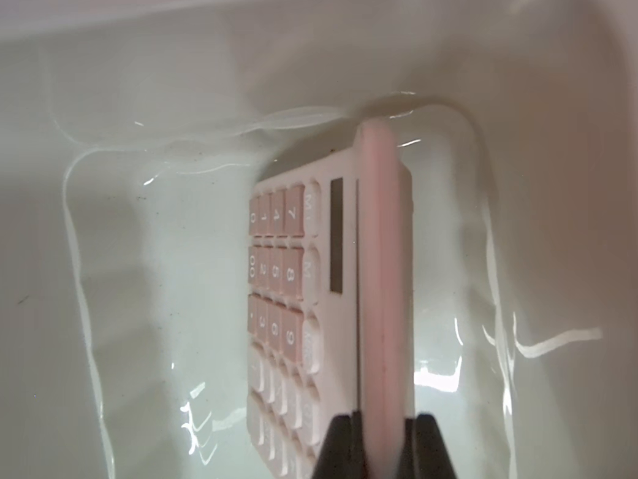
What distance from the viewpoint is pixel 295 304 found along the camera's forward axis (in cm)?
13.6

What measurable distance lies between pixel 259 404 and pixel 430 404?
0.089 metres

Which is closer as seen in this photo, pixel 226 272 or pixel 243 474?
pixel 226 272

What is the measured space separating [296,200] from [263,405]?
0.257ft

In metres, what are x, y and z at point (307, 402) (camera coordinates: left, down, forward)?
(0.002, 0.041, 0.118)

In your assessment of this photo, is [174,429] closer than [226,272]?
No

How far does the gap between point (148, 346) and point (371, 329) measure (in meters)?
0.176

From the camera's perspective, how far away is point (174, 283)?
228mm

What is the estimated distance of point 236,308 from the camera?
0.223 metres

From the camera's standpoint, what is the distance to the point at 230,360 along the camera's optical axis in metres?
0.229

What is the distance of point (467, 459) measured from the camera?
8.36 inches

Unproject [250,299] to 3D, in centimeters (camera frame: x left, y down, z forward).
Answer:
(2.9, 2.5, 20.2)

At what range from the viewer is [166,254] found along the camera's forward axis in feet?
0.741

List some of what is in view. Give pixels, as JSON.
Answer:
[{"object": "pink calculator", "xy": [382, 246]}]

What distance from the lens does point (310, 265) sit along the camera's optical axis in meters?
0.121

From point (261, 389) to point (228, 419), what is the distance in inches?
2.90

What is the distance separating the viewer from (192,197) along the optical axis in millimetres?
217
